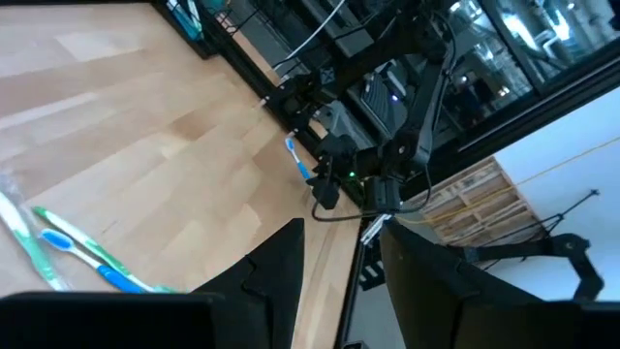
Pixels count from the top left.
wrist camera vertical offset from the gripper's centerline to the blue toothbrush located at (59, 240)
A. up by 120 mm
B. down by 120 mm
B
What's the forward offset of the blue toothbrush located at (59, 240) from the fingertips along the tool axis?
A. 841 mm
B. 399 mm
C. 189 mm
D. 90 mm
C
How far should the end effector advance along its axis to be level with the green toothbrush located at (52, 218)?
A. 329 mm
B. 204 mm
B
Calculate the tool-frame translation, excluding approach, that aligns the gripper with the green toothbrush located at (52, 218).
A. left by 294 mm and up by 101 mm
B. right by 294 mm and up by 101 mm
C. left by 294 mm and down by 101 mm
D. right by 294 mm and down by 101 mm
C
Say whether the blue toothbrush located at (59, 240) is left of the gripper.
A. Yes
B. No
A
